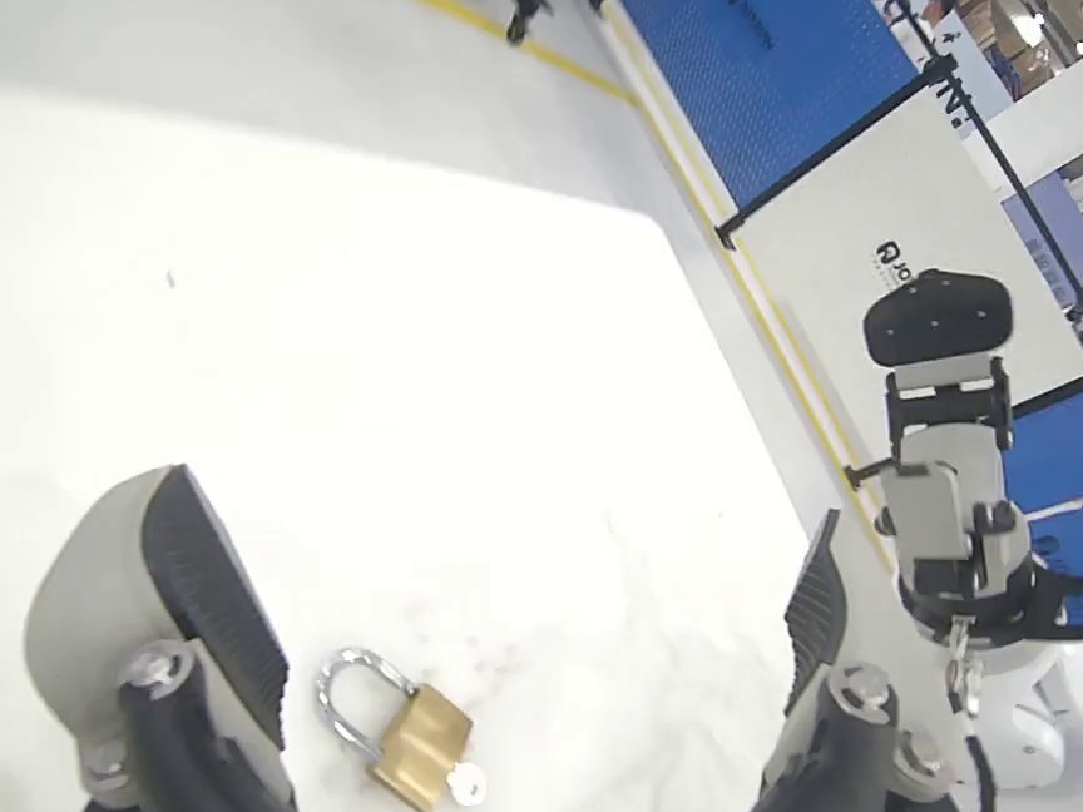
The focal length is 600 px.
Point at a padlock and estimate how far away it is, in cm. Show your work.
Position in the image: (418, 758)
Edges: (369, 772), (436, 692)
Size in pixels = √((436 − 369)² + (772 − 692)²) = 104 px
Actual size ≈ 4.3 cm
Distance = focal length × actual size ÷ size in pixels = 600 × 4.3 ÷ 104 = 24.8 cm
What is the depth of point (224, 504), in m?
0.250
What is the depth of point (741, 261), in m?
3.126
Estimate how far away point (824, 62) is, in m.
2.595
